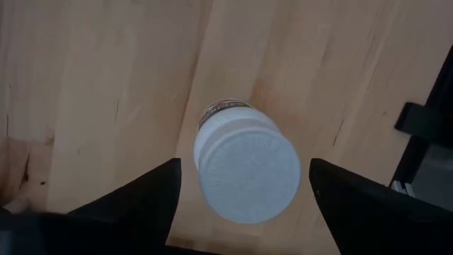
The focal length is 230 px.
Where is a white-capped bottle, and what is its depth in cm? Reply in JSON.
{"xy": [245, 168], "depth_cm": 9.4}
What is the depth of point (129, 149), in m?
0.19
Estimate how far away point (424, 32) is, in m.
0.19
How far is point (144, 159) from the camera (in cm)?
18.9
